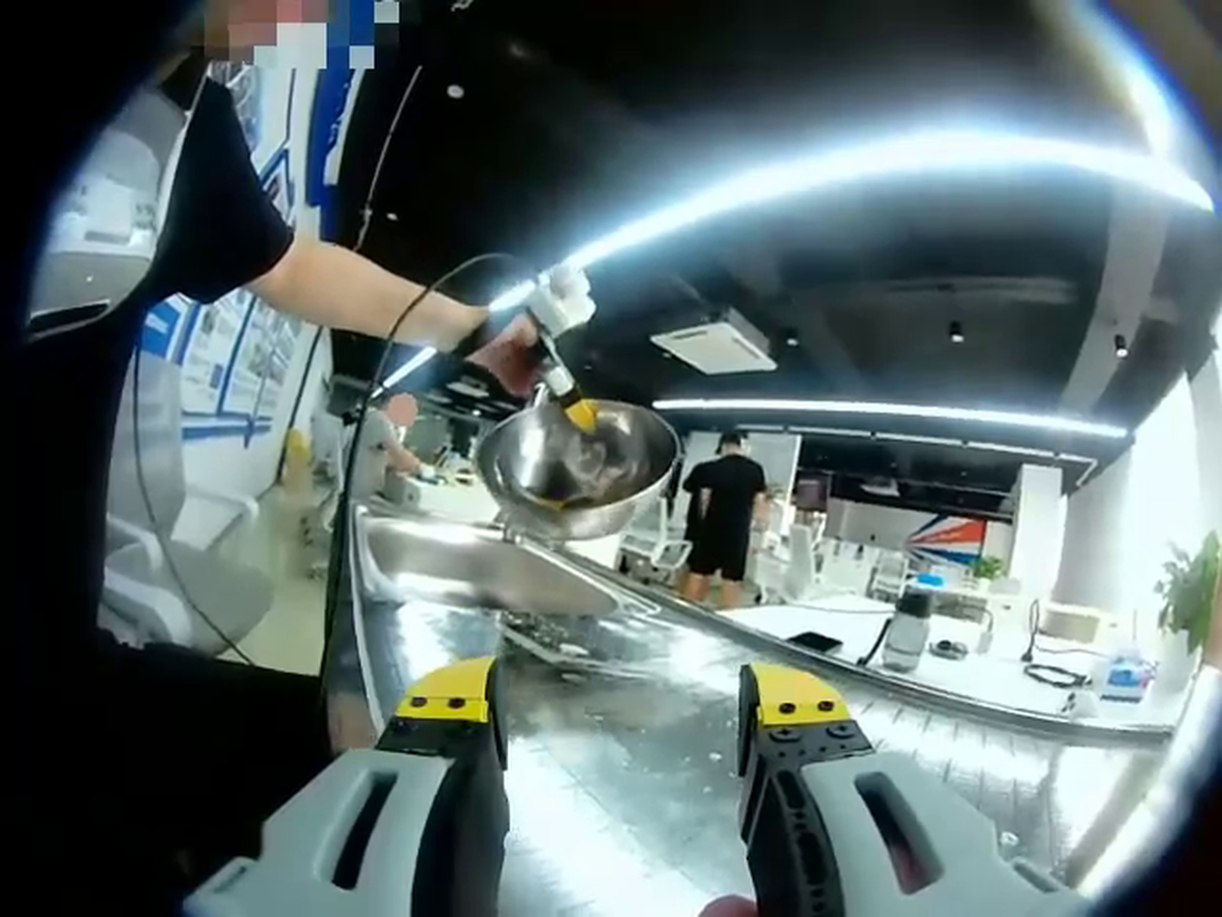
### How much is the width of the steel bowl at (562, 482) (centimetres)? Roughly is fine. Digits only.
19

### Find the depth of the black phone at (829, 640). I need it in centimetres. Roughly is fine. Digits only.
59

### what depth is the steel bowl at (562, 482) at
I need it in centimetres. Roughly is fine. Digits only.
43

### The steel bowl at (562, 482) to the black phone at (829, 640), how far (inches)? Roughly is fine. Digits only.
21

